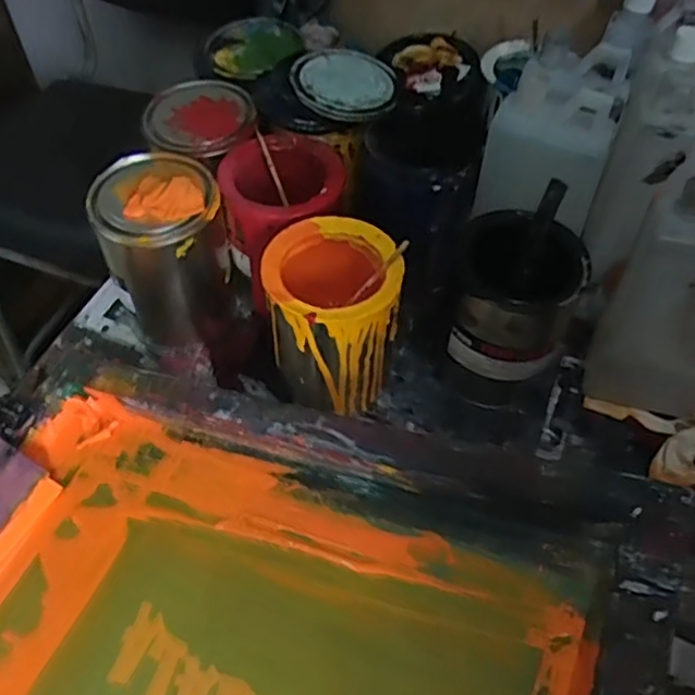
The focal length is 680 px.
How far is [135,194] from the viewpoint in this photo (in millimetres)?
546

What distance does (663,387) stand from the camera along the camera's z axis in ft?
1.92

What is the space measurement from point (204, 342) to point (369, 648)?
34.1 cm

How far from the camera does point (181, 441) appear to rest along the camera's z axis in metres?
0.53

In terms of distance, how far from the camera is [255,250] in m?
0.59

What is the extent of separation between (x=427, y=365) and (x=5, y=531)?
0.38 meters

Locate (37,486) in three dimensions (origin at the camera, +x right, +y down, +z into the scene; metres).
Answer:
(-0.239, 0.107, 0.521)

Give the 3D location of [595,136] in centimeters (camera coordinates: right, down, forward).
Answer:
(20.3, -17.3, 55.4)

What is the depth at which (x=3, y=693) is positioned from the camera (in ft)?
1.40

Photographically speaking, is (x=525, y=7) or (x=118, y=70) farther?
(x=118, y=70)

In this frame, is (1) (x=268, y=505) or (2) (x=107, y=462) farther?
(2) (x=107, y=462)

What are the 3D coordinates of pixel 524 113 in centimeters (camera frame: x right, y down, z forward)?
(14.4, -19.0, 55.1)

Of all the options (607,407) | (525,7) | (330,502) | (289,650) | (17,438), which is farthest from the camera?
(525,7)

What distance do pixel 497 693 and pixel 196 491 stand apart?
0.25 m

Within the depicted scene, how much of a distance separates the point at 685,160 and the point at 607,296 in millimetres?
147

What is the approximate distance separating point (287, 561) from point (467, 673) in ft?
0.43

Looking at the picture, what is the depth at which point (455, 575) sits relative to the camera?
1.307ft

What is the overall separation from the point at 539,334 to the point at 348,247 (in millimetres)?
177

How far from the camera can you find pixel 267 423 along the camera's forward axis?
1.577 ft

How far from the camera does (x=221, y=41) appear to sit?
27.20 inches

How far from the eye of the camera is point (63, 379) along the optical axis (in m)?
0.57

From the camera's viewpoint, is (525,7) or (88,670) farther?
(525,7)

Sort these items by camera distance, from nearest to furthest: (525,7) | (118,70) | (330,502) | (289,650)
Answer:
(289,650) < (330,502) < (525,7) < (118,70)
